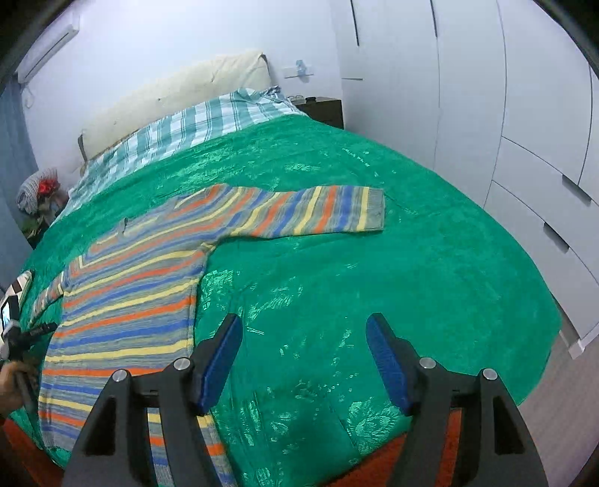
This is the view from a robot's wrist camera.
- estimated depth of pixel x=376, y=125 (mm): 1524
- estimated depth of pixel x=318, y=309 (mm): 234
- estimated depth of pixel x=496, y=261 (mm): 217
